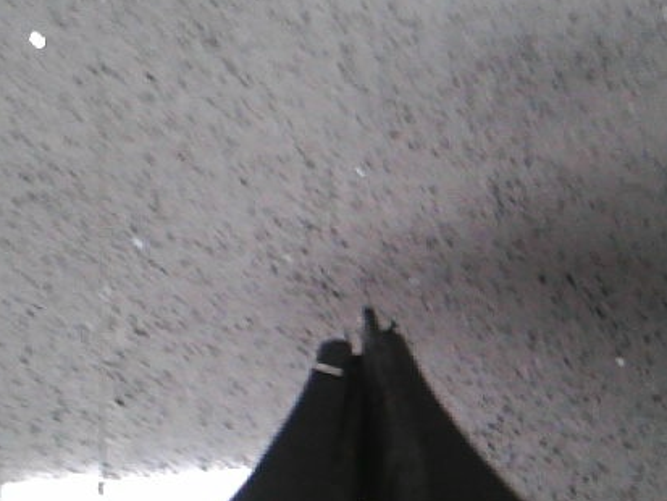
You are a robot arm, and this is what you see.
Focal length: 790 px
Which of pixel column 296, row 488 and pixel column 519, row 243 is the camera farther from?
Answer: pixel column 519, row 243
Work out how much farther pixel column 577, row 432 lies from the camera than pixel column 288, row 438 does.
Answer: 0.180 meters
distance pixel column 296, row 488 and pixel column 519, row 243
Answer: 0.209 meters
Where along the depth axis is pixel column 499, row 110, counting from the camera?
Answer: 0.279 meters
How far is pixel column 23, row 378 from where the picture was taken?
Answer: 0.289 meters
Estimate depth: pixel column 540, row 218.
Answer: 0.274 meters
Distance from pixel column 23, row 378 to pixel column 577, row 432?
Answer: 0.191 meters
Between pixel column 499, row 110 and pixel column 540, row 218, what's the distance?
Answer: 0.041 meters
